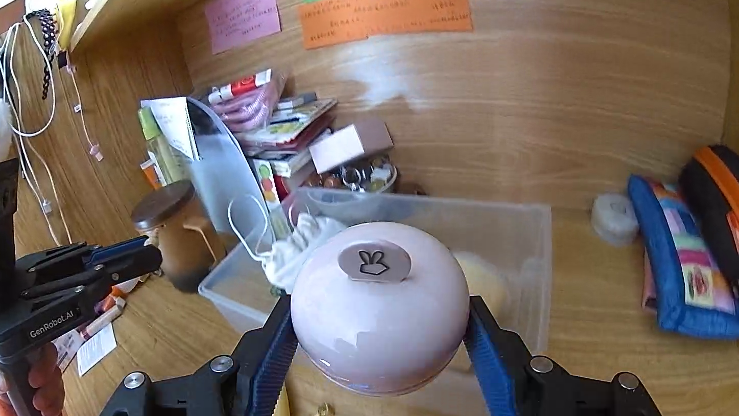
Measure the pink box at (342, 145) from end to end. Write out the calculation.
Actual size ≈ 9.5 cm
Edges: (312, 157), (387, 130)
Size in the image = √((387 - 312)² + (157 - 130)²) = 80 px
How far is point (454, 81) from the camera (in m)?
0.316
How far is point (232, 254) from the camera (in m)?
0.263
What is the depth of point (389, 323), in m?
0.085
